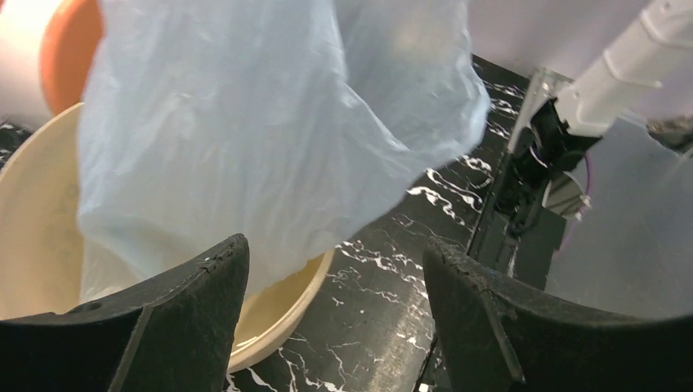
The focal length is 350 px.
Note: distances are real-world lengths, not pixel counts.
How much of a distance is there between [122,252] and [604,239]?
0.663 metres

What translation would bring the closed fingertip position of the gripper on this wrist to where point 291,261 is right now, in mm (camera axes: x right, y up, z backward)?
(-27, -19, -61)

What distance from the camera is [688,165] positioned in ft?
2.189

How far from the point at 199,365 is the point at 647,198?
781mm

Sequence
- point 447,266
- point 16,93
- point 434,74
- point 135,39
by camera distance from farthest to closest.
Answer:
point 16,93, point 434,74, point 135,39, point 447,266

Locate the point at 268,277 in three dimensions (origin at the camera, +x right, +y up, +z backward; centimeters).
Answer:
(-4.5, -4.9, -22.2)

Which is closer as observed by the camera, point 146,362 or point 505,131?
point 146,362

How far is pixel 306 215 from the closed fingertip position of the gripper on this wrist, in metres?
0.039

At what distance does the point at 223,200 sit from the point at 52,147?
6.92 inches

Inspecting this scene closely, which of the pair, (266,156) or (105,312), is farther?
(266,156)

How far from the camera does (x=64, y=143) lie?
0.900 feet

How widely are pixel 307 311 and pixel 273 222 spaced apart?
0.294 m

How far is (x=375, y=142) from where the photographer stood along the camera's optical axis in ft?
0.465

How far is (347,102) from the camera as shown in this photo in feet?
0.436

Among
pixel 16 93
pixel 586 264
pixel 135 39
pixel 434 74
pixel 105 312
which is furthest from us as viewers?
pixel 586 264

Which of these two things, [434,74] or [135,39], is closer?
[135,39]

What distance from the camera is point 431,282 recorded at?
0.439 ft

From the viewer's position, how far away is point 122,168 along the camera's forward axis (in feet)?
0.622

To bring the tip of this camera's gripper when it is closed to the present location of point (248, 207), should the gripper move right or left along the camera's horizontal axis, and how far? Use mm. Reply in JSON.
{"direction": "left", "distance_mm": 48}

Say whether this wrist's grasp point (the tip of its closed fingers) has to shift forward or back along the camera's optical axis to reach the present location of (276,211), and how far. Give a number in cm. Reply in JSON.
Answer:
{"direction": "forward", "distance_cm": 3.9}

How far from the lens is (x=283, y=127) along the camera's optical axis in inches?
6.22

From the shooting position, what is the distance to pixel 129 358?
0.065 metres

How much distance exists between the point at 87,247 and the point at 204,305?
20.2 centimetres

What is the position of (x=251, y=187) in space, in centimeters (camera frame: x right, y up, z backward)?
(-4.6, 0.6, -18.5)

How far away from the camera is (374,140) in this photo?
14.1 cm

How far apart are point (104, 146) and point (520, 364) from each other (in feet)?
0.685

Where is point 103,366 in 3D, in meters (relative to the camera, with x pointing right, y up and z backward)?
(-0.040, -0.028, -0.058)
